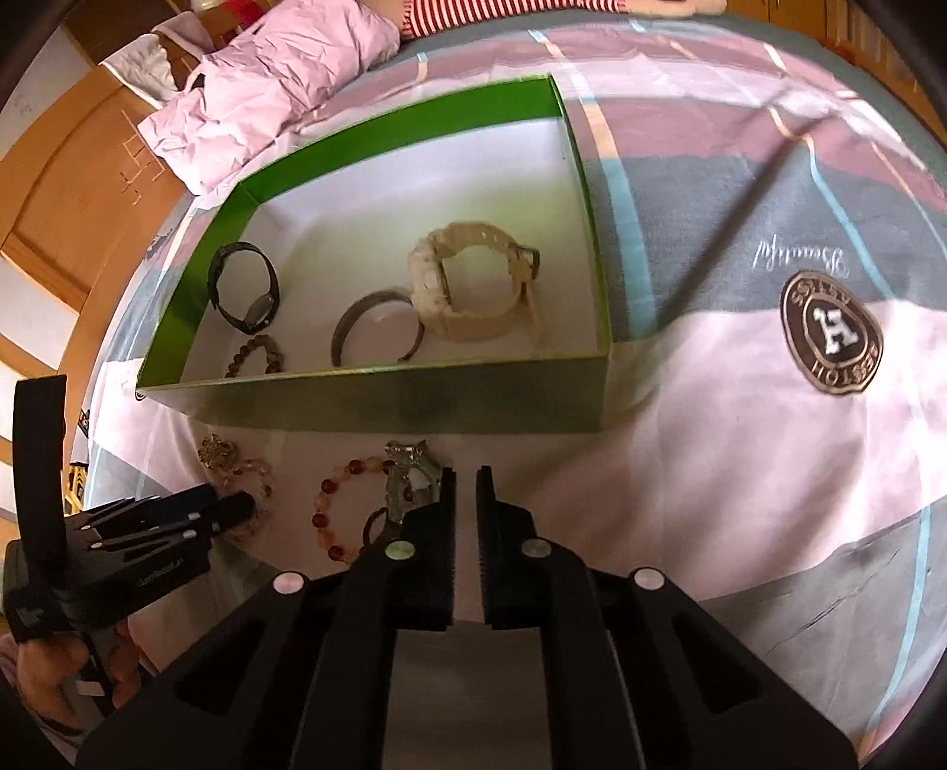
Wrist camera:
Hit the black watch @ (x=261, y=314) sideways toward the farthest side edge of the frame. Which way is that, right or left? right
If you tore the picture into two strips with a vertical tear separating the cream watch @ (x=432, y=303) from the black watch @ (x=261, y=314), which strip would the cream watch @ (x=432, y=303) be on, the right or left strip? right
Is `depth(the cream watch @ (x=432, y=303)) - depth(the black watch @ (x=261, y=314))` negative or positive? negative
